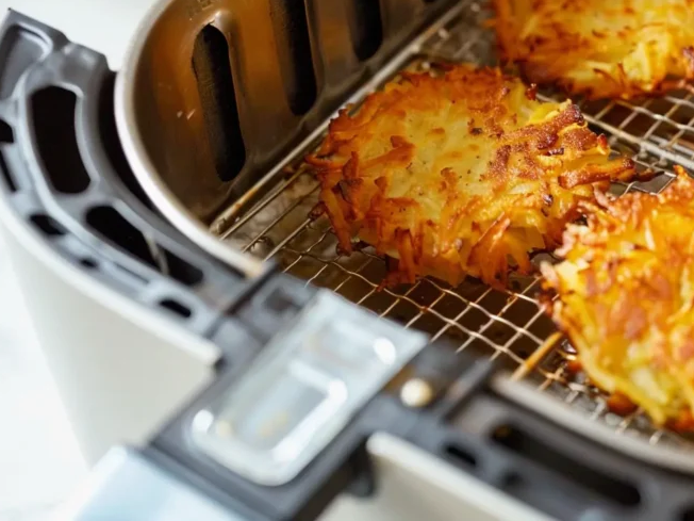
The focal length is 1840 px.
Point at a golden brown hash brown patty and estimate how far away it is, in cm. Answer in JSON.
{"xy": [460, 173], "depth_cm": 47.6}
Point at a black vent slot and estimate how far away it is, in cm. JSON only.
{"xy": [219, 102], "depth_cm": 48.1}
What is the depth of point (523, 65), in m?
0.520
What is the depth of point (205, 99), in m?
0.475
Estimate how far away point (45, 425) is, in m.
0.488
